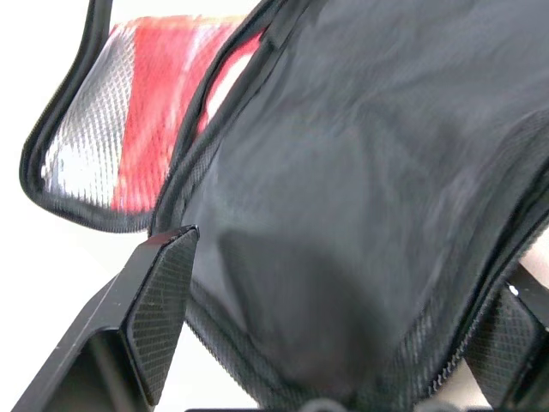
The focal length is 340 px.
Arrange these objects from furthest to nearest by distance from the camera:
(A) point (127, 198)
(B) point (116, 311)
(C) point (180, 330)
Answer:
1. (A) point (127, 198)
2. (C) point (180, 330)
3. (B) point (116, 311)

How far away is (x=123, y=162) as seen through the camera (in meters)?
0.175

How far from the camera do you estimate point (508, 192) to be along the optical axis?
7.5 cm

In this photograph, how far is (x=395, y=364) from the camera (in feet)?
0.269

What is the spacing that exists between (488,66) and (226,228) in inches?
3.93

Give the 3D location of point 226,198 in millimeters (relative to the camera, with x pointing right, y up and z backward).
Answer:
(-16, 2, -122)

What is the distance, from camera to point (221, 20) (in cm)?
17.7

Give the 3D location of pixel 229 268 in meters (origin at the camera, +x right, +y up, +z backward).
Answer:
(-0.013, -0.020, -0.111)

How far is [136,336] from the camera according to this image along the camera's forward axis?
62 millimetres

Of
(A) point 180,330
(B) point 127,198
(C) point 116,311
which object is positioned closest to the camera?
(C) point 116,311

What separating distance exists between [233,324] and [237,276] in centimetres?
1.5

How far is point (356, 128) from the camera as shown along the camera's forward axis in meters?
0.117

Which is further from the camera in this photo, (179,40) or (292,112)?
(179,40)

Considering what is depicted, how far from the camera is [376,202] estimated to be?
0.336 ft

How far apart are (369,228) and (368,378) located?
0.131 ft

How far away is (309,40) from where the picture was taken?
0.148 meters

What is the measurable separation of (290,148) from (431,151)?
4.7cm

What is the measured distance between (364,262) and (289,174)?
4.0 cm

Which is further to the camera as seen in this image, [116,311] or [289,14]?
[289,14]

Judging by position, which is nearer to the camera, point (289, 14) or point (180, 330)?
point (180, 330)

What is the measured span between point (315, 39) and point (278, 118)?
0.043m

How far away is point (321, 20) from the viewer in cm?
15.4

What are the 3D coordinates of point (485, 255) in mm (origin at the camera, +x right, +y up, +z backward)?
(46, -11, -71)
